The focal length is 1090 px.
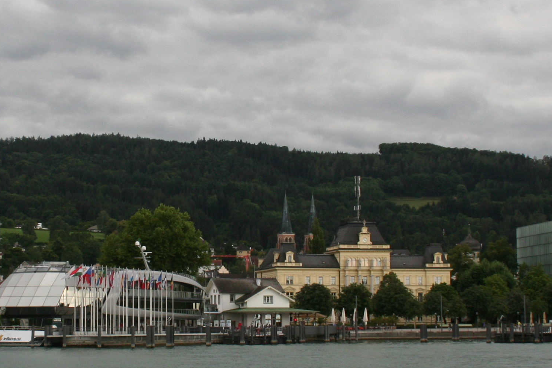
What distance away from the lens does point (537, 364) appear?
2630 inches

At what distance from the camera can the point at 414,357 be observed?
3025 inches

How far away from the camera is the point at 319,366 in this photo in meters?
62.2

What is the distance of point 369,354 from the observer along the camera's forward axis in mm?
81073
